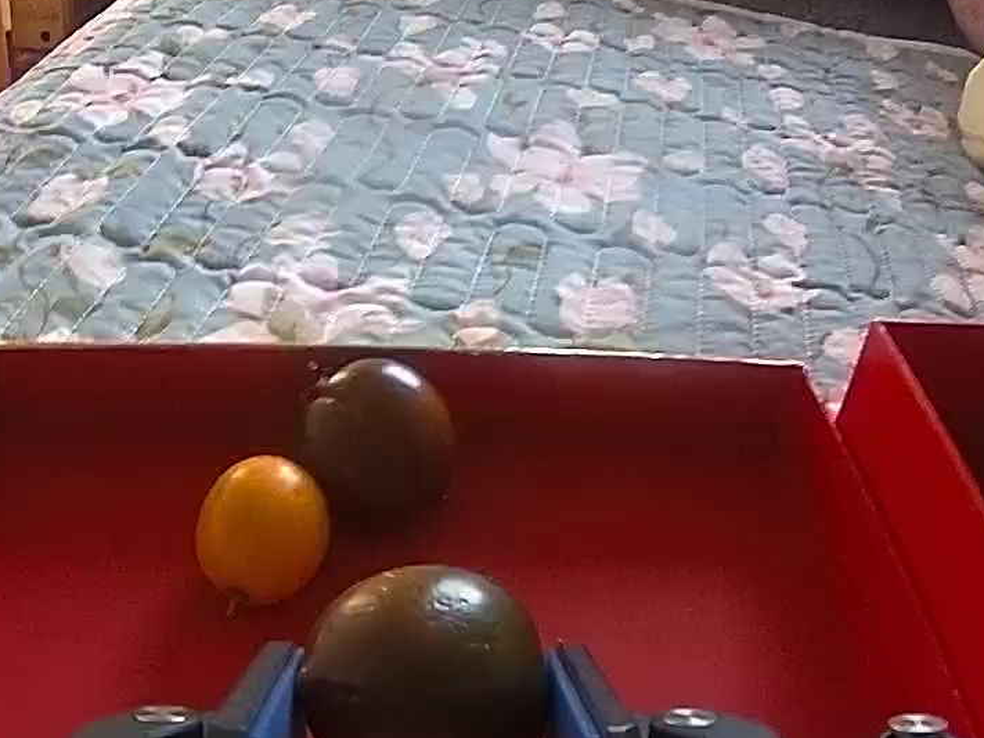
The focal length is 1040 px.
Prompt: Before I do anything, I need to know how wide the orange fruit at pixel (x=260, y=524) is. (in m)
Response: 0.030

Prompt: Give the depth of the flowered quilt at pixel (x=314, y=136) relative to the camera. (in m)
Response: 0.415

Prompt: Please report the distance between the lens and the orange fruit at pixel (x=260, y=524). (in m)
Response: 0.228

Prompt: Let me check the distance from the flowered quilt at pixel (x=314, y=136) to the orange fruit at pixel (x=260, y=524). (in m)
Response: 0.235

